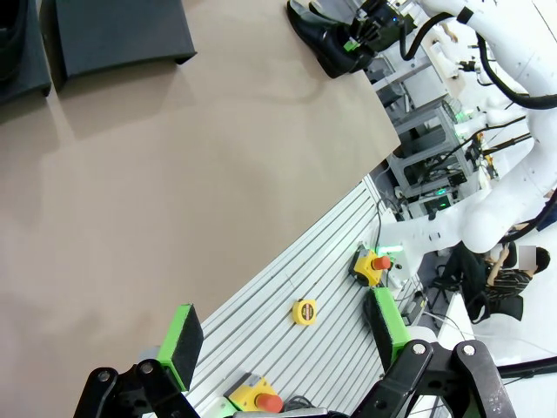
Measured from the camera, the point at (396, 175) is 2.678 m away.
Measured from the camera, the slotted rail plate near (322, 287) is 0.784 m away.
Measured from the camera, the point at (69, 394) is 0.271 m away.
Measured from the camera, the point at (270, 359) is 0.630 m away.
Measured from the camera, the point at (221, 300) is 0.446 m away.
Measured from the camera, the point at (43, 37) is 0.326 m away.
